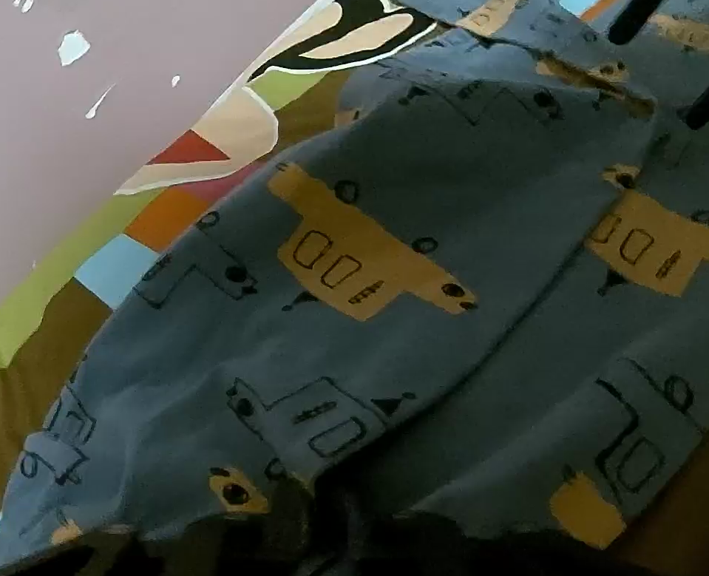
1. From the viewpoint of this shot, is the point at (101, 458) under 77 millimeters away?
no
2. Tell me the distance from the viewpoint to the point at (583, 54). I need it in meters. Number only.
0.257
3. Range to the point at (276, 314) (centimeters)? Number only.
21.3
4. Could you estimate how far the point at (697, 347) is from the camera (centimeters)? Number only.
15.4
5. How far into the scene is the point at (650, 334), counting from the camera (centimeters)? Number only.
16.5
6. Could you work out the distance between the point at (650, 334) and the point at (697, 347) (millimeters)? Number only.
18
